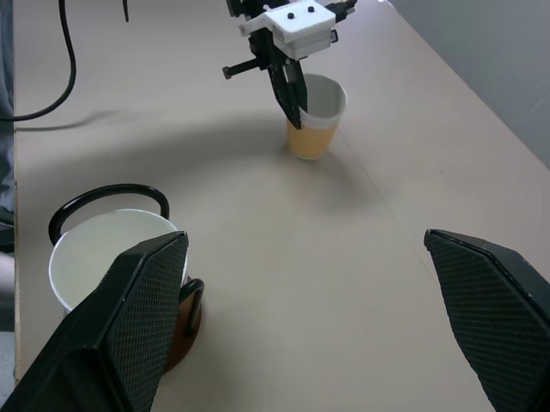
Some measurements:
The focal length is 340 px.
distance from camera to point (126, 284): 6.8 cm
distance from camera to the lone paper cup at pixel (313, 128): 39.3 cm
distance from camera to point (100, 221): 20.8 cm
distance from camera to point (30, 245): 30.0 cm
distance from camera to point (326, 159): 46.3 cm
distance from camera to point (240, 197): 38.6 cm
